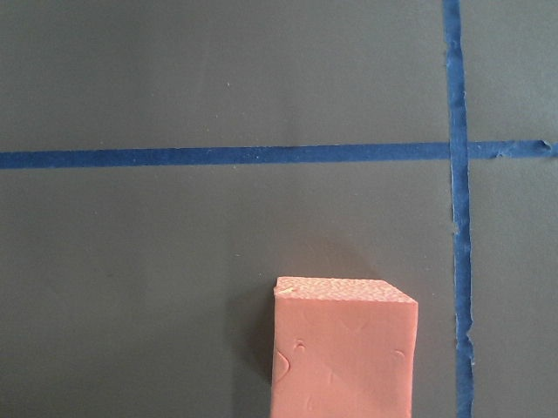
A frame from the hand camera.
Compute the depth of the spot at <161, 352> in camera coordinates.
A) 49.0 cm B) 22.6 cm C) 10.4 cm

B

Compute the depth of the spot at <299, 62> in camera coordinates.
A) 36.6 cm B) 58.0 cm C) 14.6 cm D) 23.1 cm

D

Compute the depth of the spot at <225, 212> in camera coordinates.
A) 22.8 cm B) 48.0 cm

A

Compute the depth of the spot at <134, 262> in camera coordinates.
A) 22.8 cm B) 36.4 cm C) 58.0 cm

A

Compute the depth of the spot at <440, 391> in camera coordinates.
A) 12.0 cm B) 41.6 cm C) 22.4 cm

C

